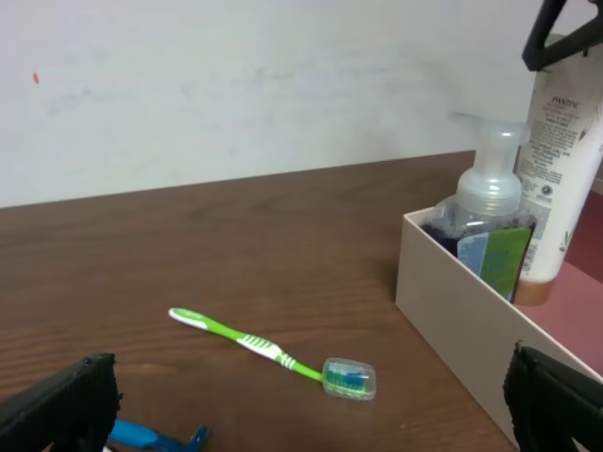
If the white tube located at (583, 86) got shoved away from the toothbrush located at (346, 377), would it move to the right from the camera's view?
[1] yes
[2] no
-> [1]
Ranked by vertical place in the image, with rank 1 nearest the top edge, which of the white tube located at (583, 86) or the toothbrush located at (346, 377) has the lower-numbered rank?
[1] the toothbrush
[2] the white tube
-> [2]
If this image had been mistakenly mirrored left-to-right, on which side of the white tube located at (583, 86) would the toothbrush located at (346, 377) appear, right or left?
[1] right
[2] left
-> [1]
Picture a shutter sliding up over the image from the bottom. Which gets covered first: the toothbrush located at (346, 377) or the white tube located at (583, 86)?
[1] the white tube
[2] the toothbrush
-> [2]
